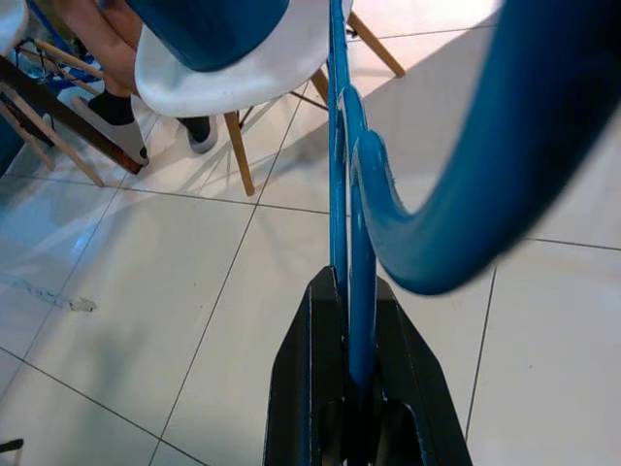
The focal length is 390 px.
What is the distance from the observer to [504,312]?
0.676 meters

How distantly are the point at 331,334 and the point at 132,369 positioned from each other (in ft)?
3.256

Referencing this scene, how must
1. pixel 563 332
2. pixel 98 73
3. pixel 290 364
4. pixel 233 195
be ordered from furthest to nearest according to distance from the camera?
1. pixel 98 73
2. pixel 233 195
3. pixel 563 332
4. pixel 290 364

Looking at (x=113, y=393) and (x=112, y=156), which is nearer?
(x=113, y=393)

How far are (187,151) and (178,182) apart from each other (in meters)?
0.106

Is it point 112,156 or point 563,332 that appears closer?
point 563,332

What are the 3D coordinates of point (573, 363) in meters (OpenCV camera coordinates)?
(0.399, 0.216, 0.606)

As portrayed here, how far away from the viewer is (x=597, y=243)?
0.669 m

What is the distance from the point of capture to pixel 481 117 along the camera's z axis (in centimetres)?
4.0

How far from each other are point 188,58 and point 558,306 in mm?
721

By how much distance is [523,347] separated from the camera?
64.1cm

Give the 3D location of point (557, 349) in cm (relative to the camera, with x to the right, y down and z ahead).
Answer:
(38.4, 20.0, 62.2)

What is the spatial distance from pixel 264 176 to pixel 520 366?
69.7cm

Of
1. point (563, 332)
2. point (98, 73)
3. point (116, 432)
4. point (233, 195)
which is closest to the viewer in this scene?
point (563, 332)

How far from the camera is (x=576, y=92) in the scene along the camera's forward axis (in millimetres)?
36

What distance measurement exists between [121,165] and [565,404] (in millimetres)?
1233

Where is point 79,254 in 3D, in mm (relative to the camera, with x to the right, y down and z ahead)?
(-699, 97, 1189)

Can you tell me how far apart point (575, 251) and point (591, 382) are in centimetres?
20.9

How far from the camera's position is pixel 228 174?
108.5cm

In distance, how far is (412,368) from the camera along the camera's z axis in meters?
0.069

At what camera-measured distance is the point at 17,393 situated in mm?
1036

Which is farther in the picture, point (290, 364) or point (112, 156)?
point (112, 156)

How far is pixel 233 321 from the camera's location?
34.18 inches
